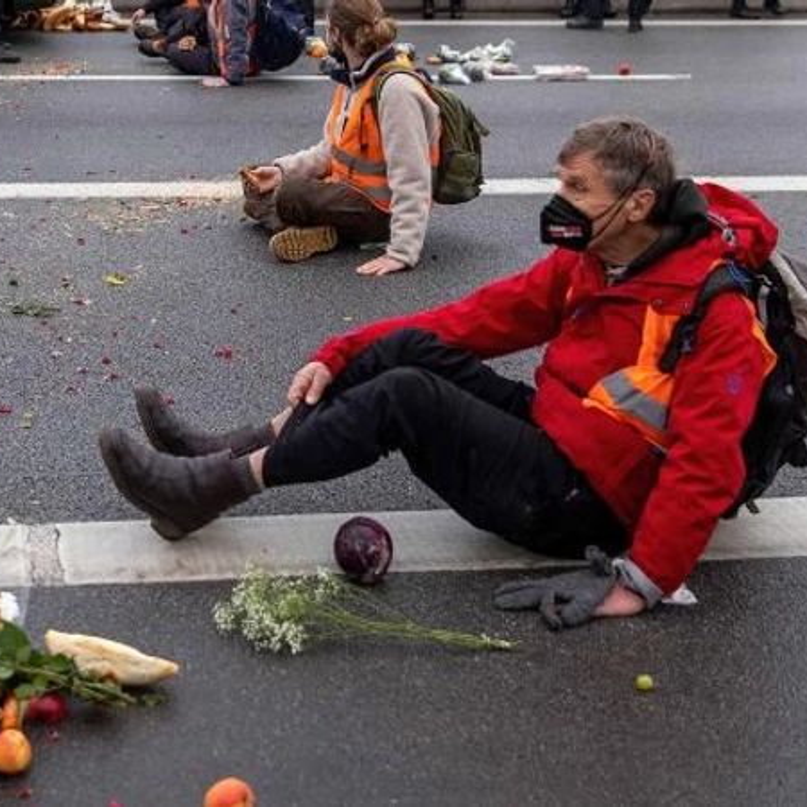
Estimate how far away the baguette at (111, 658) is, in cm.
320.5
